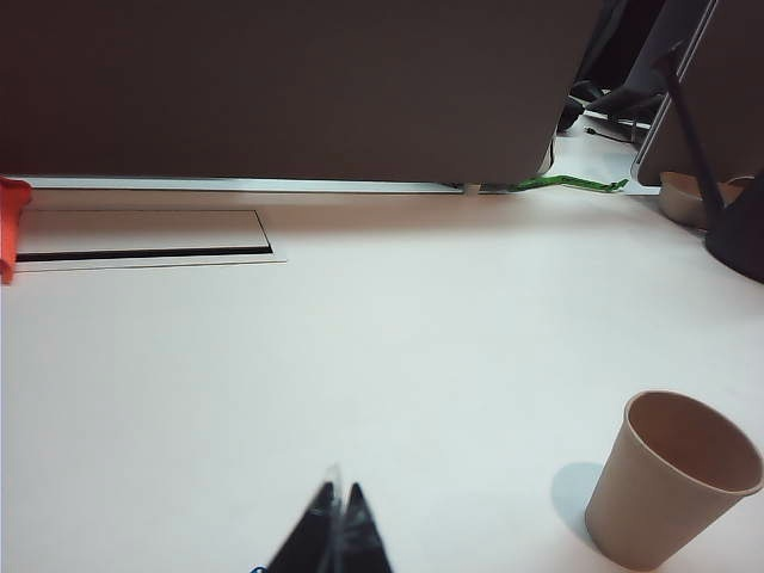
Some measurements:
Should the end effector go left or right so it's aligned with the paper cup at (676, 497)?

It's right for the paper cup at (676, 497).

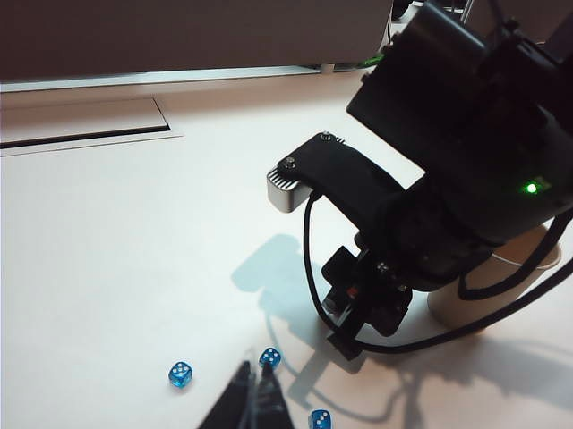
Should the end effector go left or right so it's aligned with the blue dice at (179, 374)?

It's left for the blue dice at (179, 374).

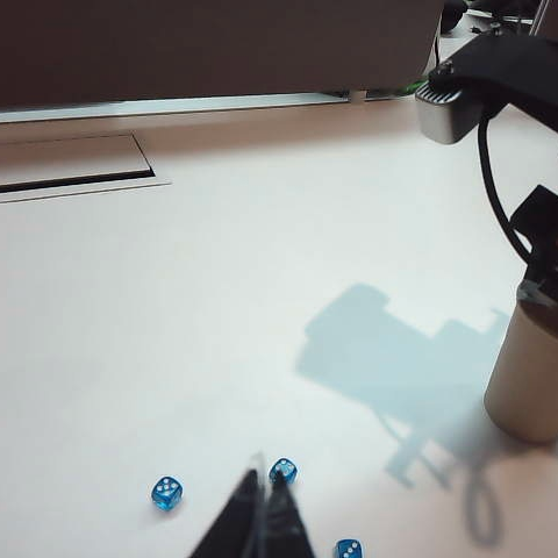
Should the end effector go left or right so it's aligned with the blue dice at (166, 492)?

It's left for the blue dice at (166, 492).

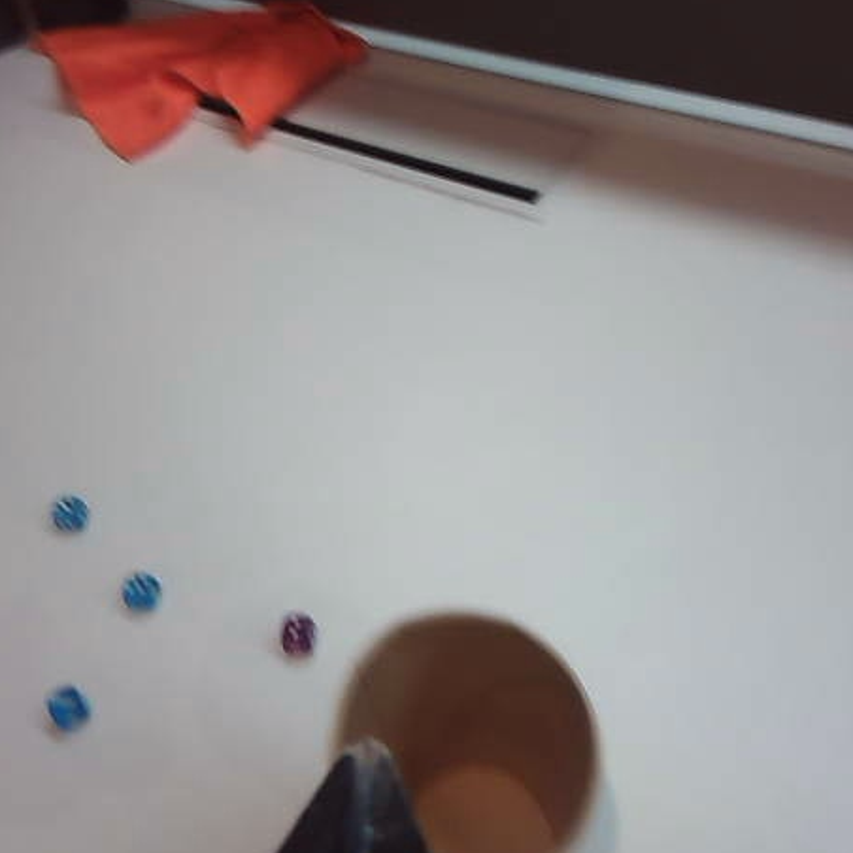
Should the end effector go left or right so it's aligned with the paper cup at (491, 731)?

It's right for the paper cup at (491, 731).

